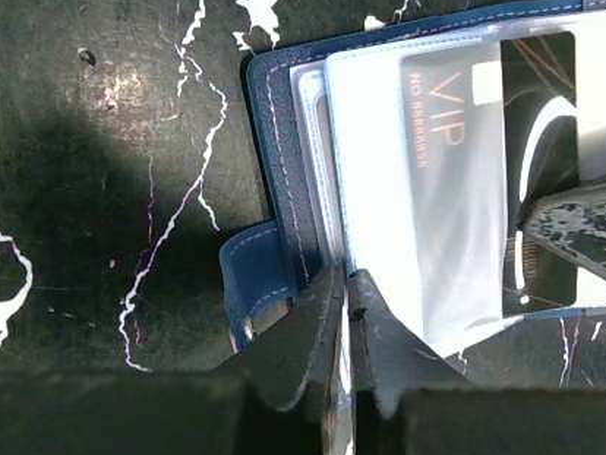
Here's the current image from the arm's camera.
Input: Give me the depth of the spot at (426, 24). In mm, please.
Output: 149
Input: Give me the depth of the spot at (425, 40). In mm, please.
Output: 140
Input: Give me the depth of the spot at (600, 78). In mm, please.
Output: 152
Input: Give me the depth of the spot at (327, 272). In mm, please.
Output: 143
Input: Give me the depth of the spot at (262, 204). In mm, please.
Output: 143
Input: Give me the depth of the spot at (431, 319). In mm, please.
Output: 166
